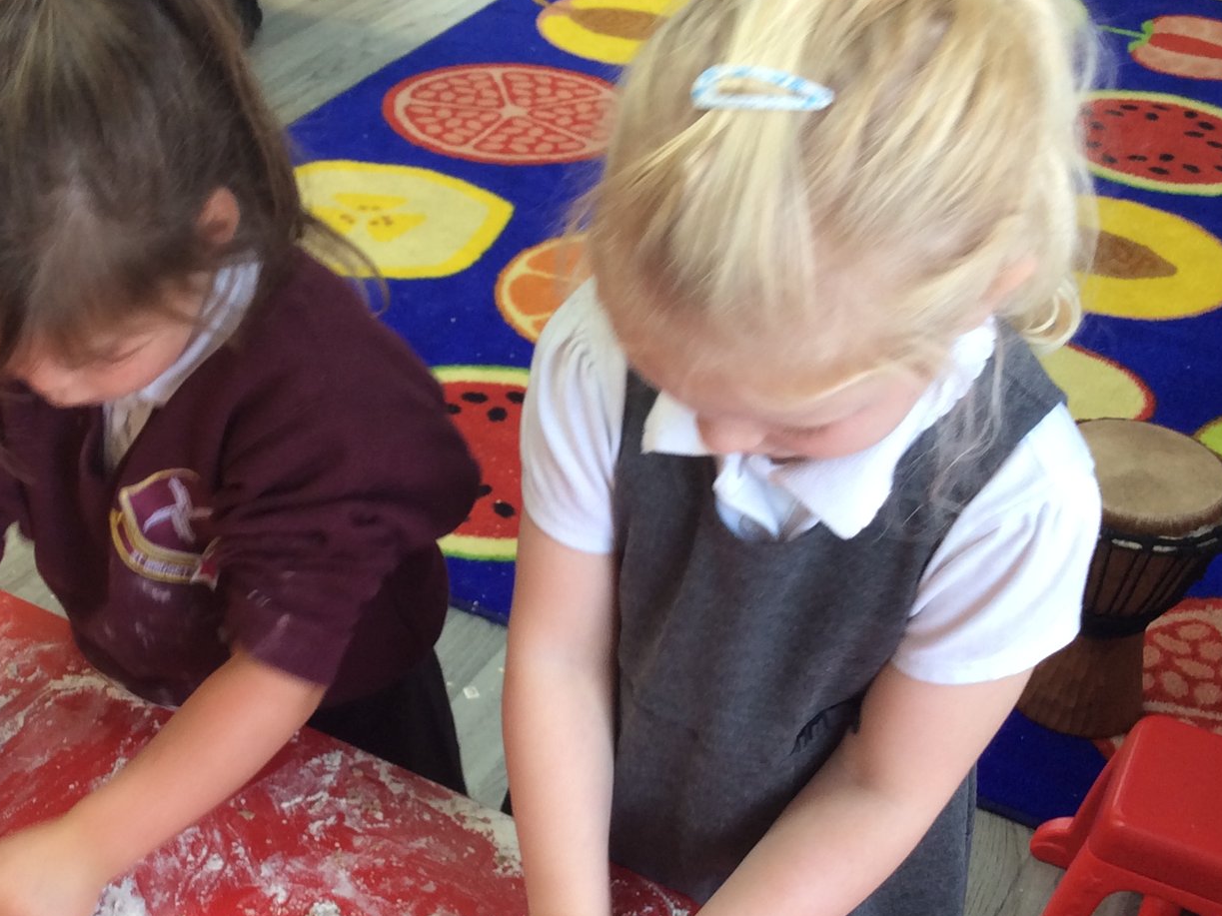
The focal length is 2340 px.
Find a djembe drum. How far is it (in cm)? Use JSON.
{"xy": [1136, 567], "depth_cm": 174.3}
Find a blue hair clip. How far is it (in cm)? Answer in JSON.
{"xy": [759, 91], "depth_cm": 98.7}
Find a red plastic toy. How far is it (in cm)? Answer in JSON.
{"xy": [1177, 864], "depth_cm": 152.5}
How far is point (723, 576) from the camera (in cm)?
116.5
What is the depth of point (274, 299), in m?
1.174
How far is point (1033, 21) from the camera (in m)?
1.007
